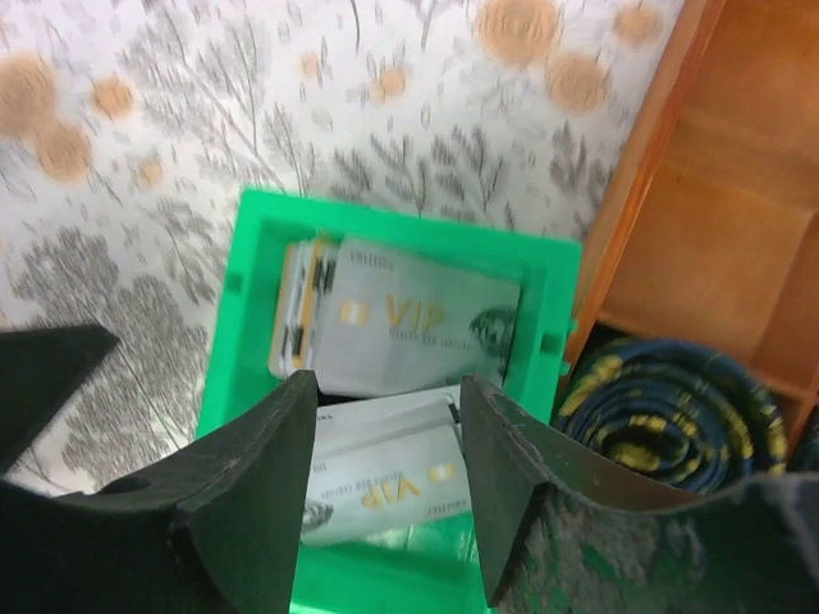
In this image, how far are the gripper's fingertips from the green tray at [406, 572]?

0.14 metres

